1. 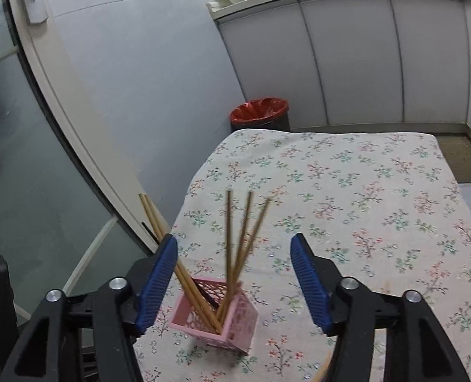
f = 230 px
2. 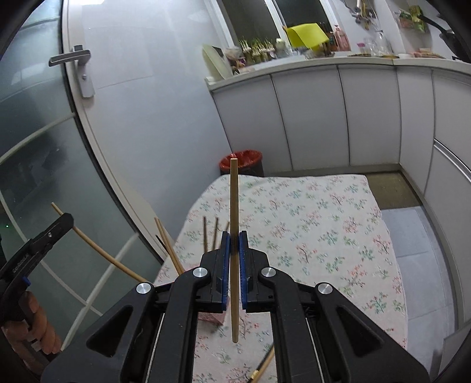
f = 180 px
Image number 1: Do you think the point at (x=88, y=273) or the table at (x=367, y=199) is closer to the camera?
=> The point at (x=88, y=273).
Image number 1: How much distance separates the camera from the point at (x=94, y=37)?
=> Roughly 0.407 metres.
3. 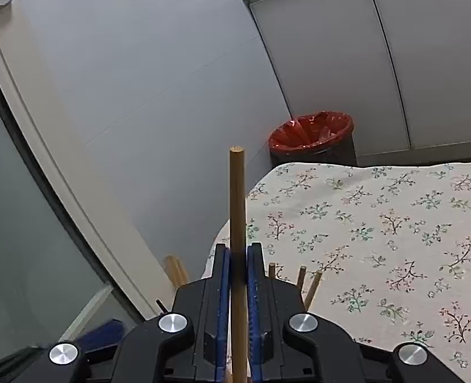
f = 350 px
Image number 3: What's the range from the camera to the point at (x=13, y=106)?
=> Roughly 0.333 metres.
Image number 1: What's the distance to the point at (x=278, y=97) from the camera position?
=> Roughly 1.055 metres.
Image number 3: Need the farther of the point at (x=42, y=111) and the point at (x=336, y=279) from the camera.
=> The point at (x=336, y=279).
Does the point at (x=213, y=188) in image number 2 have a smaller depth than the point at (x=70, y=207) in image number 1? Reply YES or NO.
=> NO.
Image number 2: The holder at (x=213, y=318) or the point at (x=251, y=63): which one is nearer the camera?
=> The holder at (x=213, y=318).
